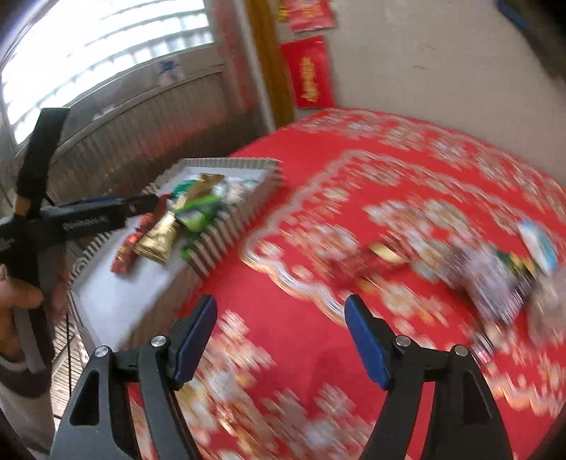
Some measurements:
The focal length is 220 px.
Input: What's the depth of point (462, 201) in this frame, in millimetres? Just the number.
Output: 214
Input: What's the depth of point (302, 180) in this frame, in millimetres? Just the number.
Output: 303
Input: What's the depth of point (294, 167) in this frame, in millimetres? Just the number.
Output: 336
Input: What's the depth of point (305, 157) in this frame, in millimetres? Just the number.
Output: 355
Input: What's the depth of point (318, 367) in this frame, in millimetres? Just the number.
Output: 135
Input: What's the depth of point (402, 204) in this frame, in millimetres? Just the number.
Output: 231
